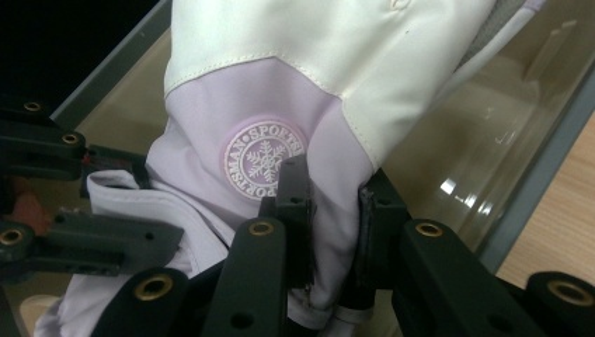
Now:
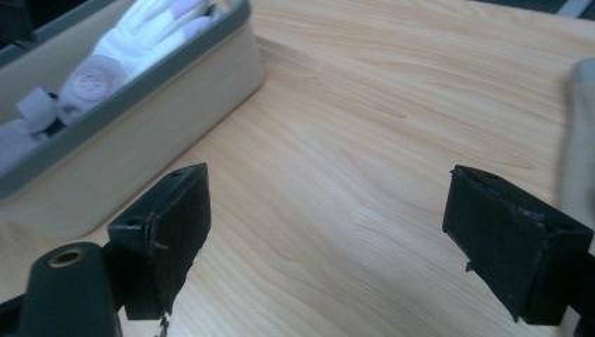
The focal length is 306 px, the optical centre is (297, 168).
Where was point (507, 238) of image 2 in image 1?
on the gripper
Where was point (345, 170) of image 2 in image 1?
out of view
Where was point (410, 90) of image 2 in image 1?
out of view
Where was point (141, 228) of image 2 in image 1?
on the gripper
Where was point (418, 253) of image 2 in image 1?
out of view
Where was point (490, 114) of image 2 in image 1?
out of view
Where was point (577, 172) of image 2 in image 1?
out of view
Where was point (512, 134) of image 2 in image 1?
out of view
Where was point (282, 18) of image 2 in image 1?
out of view
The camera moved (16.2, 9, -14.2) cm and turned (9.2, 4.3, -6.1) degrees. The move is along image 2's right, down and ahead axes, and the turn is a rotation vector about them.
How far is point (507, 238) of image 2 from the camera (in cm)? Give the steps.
In image 1: it moves with the camera, so can't triangulate
Depth by eye ≈ 7.1 cm
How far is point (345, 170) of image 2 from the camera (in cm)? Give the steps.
In image 1: out of view, so can't triangulate
Depth by eye ≈ 24.3 cm
